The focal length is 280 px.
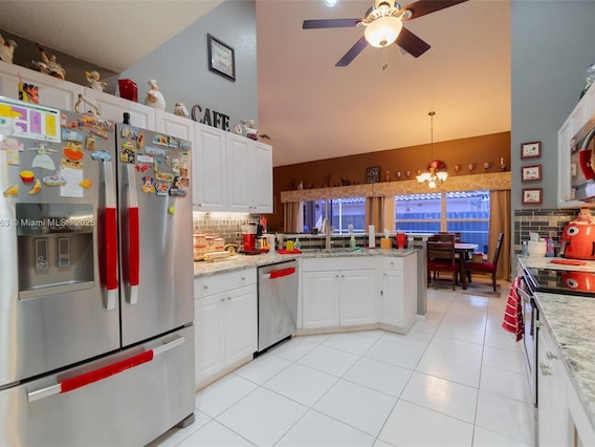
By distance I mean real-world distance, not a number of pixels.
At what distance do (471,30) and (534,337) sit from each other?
3514 millimetres

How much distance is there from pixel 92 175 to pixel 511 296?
305 cm

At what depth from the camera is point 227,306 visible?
91.1 inches

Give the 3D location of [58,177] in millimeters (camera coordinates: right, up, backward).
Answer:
(-1056, 201, -1238)

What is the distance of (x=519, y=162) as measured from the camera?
333 cm

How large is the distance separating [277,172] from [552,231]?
7448 millimetres

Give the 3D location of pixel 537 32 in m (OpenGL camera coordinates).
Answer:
(2.69, 2.14, -3.16)

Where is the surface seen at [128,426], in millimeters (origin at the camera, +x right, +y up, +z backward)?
(-883, -1059, -1467)

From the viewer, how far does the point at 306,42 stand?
3577mm

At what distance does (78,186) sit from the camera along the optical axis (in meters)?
1.30

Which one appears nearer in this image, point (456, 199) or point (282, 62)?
point (282, 62)

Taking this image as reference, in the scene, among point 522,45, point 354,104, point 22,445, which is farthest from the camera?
point 354,104

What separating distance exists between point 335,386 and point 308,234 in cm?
195

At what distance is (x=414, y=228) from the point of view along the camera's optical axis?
7.32 metres

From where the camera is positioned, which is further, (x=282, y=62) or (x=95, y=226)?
(x=282, y=62)

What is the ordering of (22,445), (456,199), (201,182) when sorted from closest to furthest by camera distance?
(22,445)
(201,182)
(456,199)

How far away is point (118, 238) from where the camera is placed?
1.45 metres

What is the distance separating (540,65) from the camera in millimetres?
3174

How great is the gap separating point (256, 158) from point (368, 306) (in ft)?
7.06

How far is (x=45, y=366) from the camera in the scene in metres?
1.22

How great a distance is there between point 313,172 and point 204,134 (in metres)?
6.13

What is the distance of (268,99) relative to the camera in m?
5.08

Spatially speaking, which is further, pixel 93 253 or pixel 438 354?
pixel 438 354
